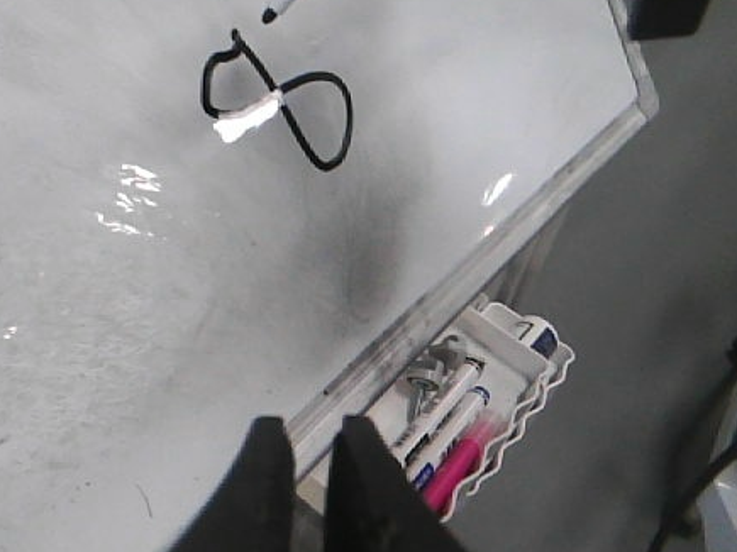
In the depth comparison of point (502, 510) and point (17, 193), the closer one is point (17, 193).
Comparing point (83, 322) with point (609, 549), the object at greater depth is point (609, 549).
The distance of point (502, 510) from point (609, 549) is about 248 mm.
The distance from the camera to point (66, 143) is 269 mm.
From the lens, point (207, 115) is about 315 mm away.
